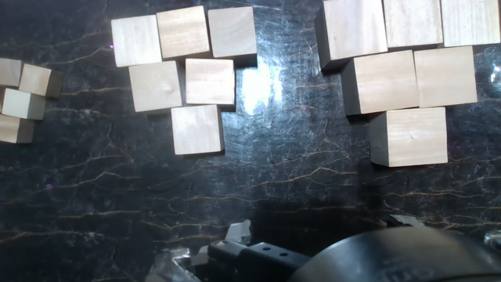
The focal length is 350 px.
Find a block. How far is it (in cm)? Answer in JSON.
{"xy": [408, 131], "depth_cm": 36.6}
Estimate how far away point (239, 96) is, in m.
0.424
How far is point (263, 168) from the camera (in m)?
0.426
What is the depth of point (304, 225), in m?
0.428
